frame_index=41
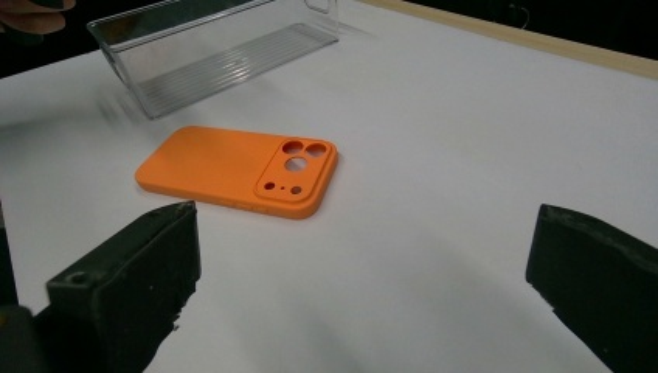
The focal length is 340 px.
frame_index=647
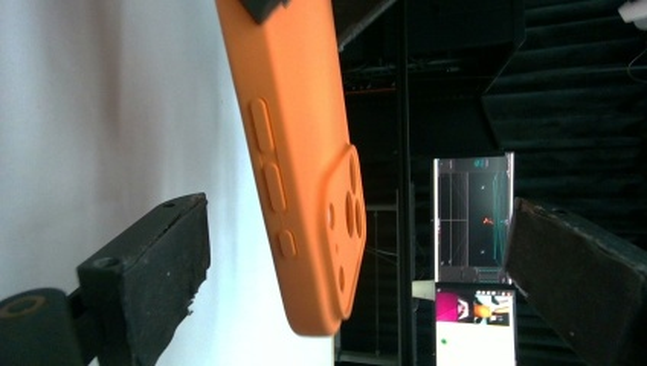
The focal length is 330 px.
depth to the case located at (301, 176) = 6.9 centimeters
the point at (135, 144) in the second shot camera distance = 13.7 centimeters
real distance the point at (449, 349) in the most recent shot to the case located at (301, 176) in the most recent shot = 161.2 centimeters
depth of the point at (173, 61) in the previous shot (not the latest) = 34.1 centimeters
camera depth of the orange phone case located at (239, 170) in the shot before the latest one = 25.5 centimeters
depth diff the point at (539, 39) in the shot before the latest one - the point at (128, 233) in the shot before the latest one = 37.6 centimeters
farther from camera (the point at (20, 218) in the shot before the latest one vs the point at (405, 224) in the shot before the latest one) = the point at (20, 218) in the shot before the latest one
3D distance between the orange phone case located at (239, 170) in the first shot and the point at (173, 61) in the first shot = 17.0 centimeters
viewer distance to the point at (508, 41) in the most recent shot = 103.6 centimeters
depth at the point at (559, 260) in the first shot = 7.5 centimeters
